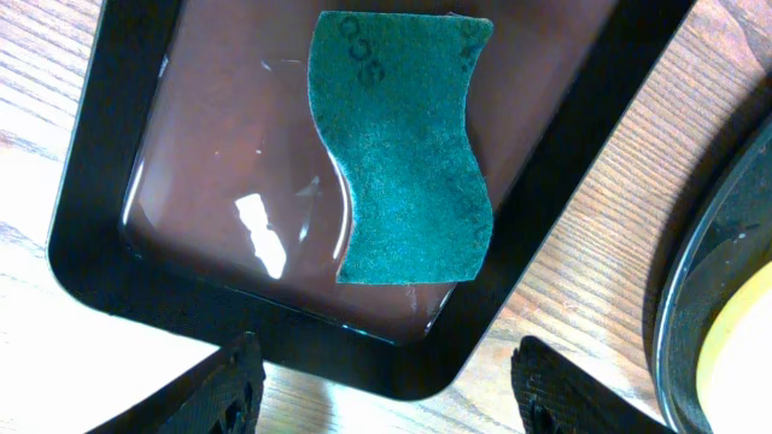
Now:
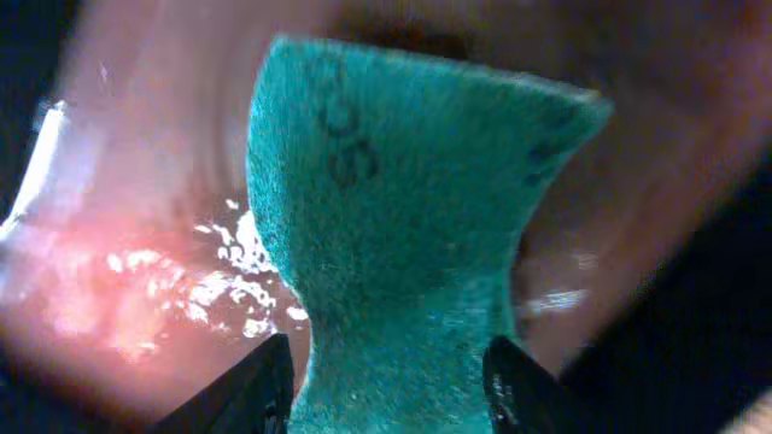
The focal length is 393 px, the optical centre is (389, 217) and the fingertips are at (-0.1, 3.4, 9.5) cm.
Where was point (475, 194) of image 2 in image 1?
[436, 81]
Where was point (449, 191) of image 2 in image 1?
[421, 80]
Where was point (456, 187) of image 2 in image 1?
[425, 78]
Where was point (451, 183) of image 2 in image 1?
[422, 76]
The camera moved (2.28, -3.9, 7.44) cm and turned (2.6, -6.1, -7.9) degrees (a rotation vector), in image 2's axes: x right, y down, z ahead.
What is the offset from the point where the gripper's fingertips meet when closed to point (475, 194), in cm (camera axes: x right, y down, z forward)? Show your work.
Match in image 1: (436, 81)
Lens distortion: small
Corrected for the turn = (436, 81) rotated by (-2.6, 6.1, 7.9) degrees = (495, 109)
Parallax in y = 109 - 194 = -85 px
Pixels from centre = 109 - 217 = -108 px
Depth = (focal length * move down - pixels from centre * move ahead) / parallax = (393 * (-3.9) - (-108) * 7.44) / (-85) = (-1532.7 - (-803.52)) / (-85) = -729.18 / (-85) = 8.6 cm
Right of the camera = (x - centre x) * depth / focal length = (475 - 389) * 8.6 / 393 = 1.9 cm
Down from the camera = (y - centre y) * depth / focal length = (194 - 217) * 8.6 / 393 = -0.5 cm
From the fingertips = (right, down, depth) - fingertips = (1.9, -0.5, 8.6) - (-0.1, 3.4, 9.5) = (2.0, -3.9, -0.9) cm
Would the fingertips close on that exact spot? no
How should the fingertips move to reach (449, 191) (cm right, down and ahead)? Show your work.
Match in image 1: (421, 80)
Lens distortion: small
Corrected for the turn = (421, 80) rotated by (-2.6, 6.1, 7.9) degrees = (480, 106)
Parallax in y = 106 - 191 = -85 px
Pixels from centre = 106 - 217 = -111 px
Depth = (focal length * move down - pixels from centre * move ahead) / parallax = (393 * (-3.9) - (-111) * 7.44) / (-85) = (-1532.7 - (-825.84)) / (-85) = -706.86 / (-85) = 8.3 cm
Right of the camera = (x - centre x) * depth / focal length = (449 - 389) * 8.3 / 393 = 1.3 cm
Down from the camera = (y - centre y) * depth / focal length = (191 - 217) * 8.3 / 393 = -0.5 cm
From the fingertips = (right, down, depth) - fingertips = (1.3, -0.5, 8.3) - (-0.1, 3.4, 9.5) = (1.4, -3.9, -1.2) cm
Would the fingertips close on that exact spot? no
